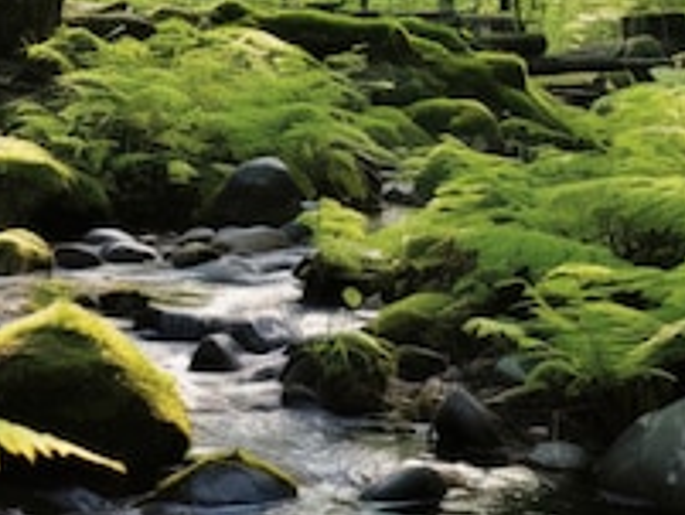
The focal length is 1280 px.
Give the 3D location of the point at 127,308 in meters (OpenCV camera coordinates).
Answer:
(-1.13, 0.26, 6.78)

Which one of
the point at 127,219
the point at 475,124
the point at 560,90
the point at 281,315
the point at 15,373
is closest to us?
the point at 15,373

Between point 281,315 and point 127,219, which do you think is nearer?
point 281,315

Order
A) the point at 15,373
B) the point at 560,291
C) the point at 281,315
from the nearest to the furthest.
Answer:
the point at 15,373
the point at 560,291
the point at 281,315

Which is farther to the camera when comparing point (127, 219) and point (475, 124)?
point (475, 124)

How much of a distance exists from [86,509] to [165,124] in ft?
19.9

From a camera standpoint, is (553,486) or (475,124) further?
(475,124)

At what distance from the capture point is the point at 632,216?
5.99 meters

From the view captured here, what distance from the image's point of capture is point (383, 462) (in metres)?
5.05

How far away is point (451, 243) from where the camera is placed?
7163 mm

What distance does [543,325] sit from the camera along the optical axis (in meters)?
5.36

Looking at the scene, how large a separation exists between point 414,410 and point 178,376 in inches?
42.8

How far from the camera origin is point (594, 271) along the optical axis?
543 centimetres

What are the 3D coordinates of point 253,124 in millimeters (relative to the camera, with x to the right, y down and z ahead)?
(-701, -1053, 10041)

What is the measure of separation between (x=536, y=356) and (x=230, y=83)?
5.56 metres

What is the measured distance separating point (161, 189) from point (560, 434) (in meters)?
4.80

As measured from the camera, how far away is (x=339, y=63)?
488 inches

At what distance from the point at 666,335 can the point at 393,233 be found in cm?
258

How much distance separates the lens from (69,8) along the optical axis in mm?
12968

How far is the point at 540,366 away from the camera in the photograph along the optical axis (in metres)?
5.32

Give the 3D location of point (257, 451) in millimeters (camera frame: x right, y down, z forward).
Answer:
(-333, 745, 5047)

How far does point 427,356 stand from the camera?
6214mm

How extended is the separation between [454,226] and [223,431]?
185 centimetres
